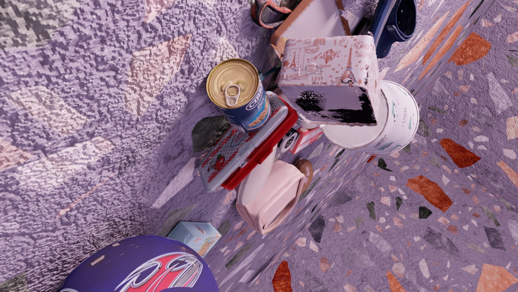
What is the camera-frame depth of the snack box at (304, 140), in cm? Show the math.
Opposite edges: (289, 150), (322, 130)
Physical size across the line of sight: about 11.0 cm
Size in pixels = sqrt((322 - 289)^2 + (150 - 130)^2) = 39 px
Focal length: about 370 px
Distance from the camera = focal length * physical size / size in pixels = 370 * 11.0 / 39 = 104.4 cm
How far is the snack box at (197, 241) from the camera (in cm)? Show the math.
Opposite edges: (177, 223), (214, 244)
Physical size across the line of sight: about 9.9 cm
Size in pixels = sqrt((214 - 177)^2 + (244 - 223)^2) = 43 px
Distance from the camera = focal length * physical size / size in pixels = 370 * 9.9 / 43 = 85.2 cm
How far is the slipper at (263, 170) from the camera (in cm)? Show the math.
Opposite edges: (278, 95), (244, 205)
Physical size across the line of sight: about 23.8 cm
Size in pixels = sqrt((278 - 244)^2 + (205 - 95)^2) = 115 px
Distance from the camera = focal length * physical size / size in pixels = 370 * 23.8 / 115 = 76.6 cm
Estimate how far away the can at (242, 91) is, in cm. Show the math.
Opposite edges: (216, 65), (264, 124)
Physical size across the line of sight: about 11.4 cm
Size in pixels = sqrt((264 - 216)^2 + (124 - 65)^2) = 76 px
Distance from the camera = focal length * physical size / size in pixels = 370 * 11.4 / 76 = 55.5 cm
